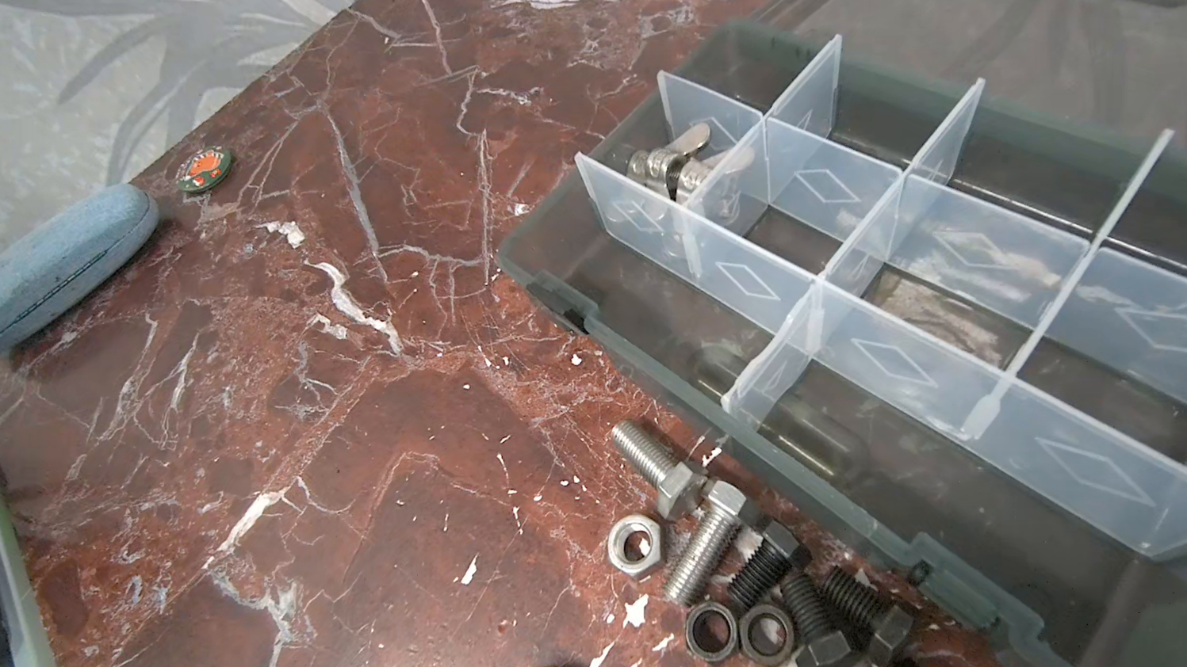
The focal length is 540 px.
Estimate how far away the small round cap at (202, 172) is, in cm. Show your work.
Actual size ≈ 4.8 cm
Endpoints: (184, 191), (226, 149)
Size in the image = √((226 - 184)² + (191 - 149)²) = 59 px
Distance from the camera = focal length × actual size / size in the image = 540 × 4.8 / 59 = 43.9 cm
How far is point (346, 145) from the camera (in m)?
0.433
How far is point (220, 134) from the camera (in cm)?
48.6
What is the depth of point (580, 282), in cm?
31.3
